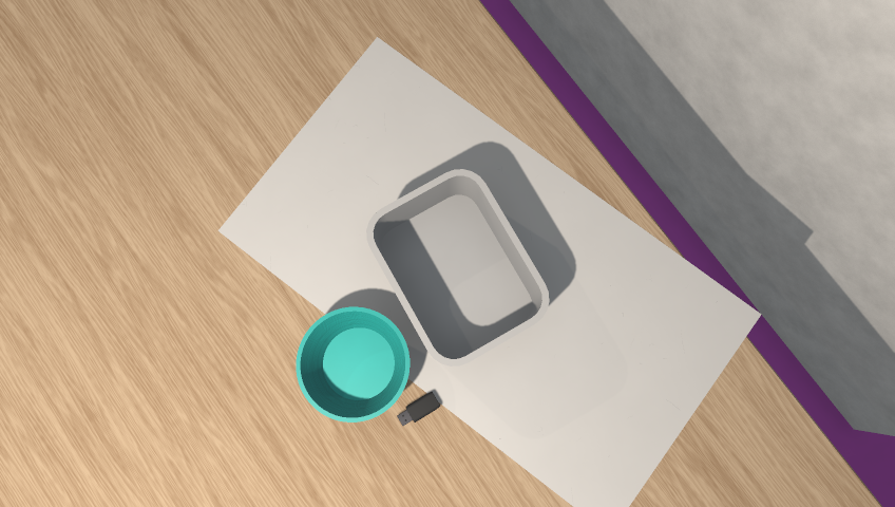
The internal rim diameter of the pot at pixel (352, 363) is 10.1 centimeters.
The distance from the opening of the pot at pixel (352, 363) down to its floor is 4.4 centimeters.
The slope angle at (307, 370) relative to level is 73°.
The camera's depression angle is 81°.
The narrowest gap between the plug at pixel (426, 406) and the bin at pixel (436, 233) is 3.0 centimeters.
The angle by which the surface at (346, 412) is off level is 72°.
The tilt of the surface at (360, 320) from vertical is 18°.
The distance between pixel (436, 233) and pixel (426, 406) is 17.8 centimeters.
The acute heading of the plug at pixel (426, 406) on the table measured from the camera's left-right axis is 31°.
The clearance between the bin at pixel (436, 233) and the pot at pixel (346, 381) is 1.4 centimeters.
